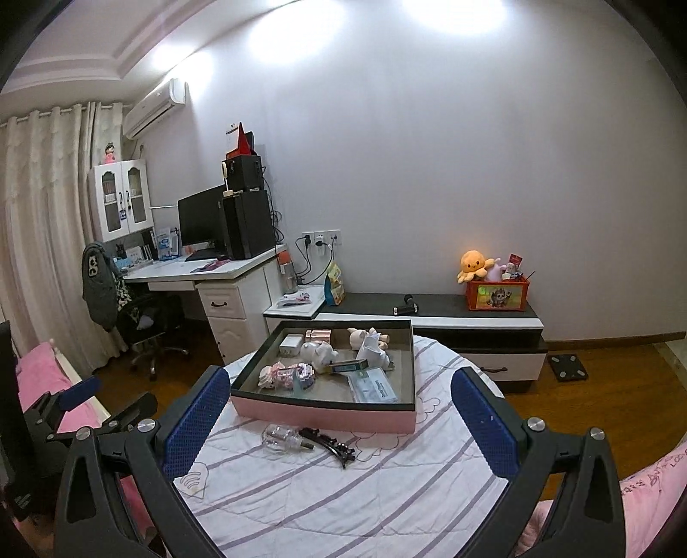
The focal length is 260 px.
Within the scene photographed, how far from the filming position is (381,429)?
332 millimetres

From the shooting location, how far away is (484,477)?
22.9 cm

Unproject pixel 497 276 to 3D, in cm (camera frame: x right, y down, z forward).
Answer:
(80.8, -9.3, 117.2)

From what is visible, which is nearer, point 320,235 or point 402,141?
point 402,141

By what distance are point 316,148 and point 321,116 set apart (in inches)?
8.19

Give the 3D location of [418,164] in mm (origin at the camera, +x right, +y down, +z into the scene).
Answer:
(428, -700, 1256)

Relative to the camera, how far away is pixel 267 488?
26.0 cm

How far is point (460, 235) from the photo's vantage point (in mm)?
1331

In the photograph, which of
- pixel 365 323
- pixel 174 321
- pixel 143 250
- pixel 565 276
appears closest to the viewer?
pixel 365 323

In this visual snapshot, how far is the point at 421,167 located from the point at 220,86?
5.189ft

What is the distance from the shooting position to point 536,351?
102.1 cm

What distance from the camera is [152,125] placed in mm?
1627

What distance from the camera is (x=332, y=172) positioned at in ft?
4.632

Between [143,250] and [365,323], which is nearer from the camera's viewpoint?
[365,323]

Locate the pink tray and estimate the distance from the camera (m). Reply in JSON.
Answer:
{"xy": [326, 414], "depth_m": 0.340}

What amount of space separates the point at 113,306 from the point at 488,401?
196.0cm

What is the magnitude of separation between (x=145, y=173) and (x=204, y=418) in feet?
9.230

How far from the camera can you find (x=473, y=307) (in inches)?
49.06
